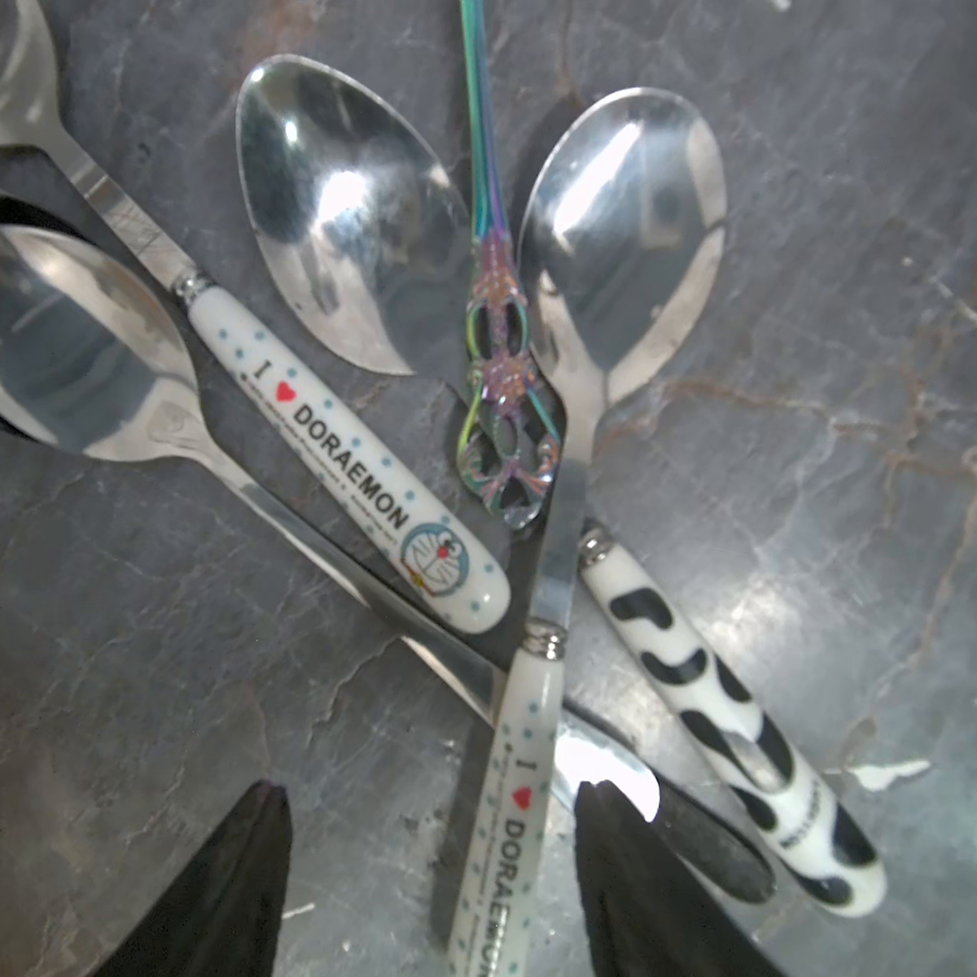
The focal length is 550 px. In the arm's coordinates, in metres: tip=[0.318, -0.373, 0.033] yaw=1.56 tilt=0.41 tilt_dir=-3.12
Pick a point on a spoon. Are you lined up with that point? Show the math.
Spoon: at (509, 813)
Where the gripper would land: (432, 731)
Gap right in the image ≈ 0.015 m
Gap up in the image ≈ -0.008 m
Image right, in the arm's axes = (cos(yaw), sin(yaw)) = (cos(1.56), sin(1.56)) = (0.011, 1.000)
Image up, in the arm's axes = (-sin(yaw), cos(yaw)) = (-1.000, 0.011)
Move = gap right * image right + gap up * image up = 0.015 * (0.011, 1.000) + (-0.008) * (-1.000, 0.011) = (0.008, 0.015) m
New position = tip + move = (0.318, -0.373) + (0.008, 0.015) = (0.326, -0.358) m
Length of the move = sqrt(0.008^2 + 0.015^2) = 0.017 m
Lined up (within 0.02 m)? 0.017 < 0.02, so yes
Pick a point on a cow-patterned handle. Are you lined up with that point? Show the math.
Cow-patterned handle: at (729, 726)
Where the gripper would land: (432, 731)
Gap right in the image ≈ 0.057 m
Gap up in the image ≈ 0.008 m
Image right, in the arm's axes = (cos(yaw), sin(yaw)) = (cos(1.56), sin(1.56)) = (0.011, 1.000)
Image up, in the arm's axes = (-sin(yaw), cos(yaw)) = (-1.000, 0.011)
Move = gap right * image right + gap up * image up = 0.057 * (0.011, 1.000) + 0.008 * (-1.000, 0.011) = (-0.007, 0.057) m
New position = tip + move = (0.318, -0.373) + (-0.007, 0.057) = (0.311, -0.316) m
Length of the move = sqrt((-0.007)^2 + 0.057^2) = 0.057 m
Lined up (within 0.02 m)? 0.057 >= 0.02, so no
